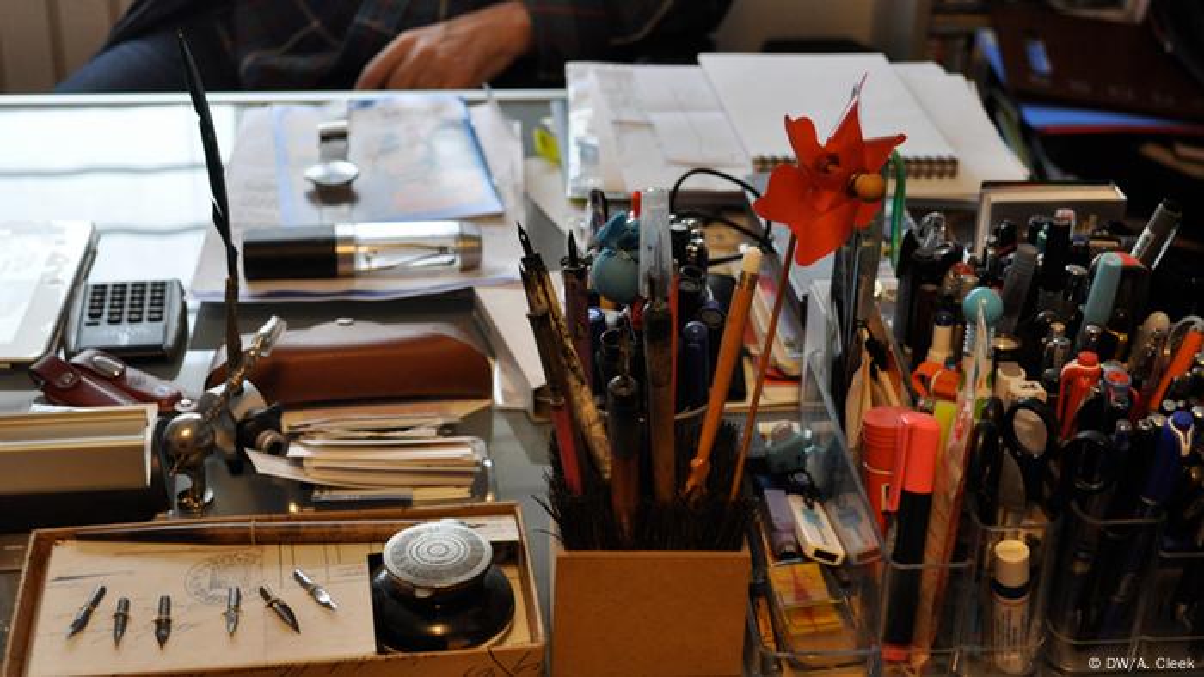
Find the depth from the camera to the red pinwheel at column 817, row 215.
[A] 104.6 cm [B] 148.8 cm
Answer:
[A]
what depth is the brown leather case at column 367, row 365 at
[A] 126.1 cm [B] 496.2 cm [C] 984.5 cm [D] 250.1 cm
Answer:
[A]
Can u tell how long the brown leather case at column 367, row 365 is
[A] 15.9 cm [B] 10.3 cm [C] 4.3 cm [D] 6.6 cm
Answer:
[A]
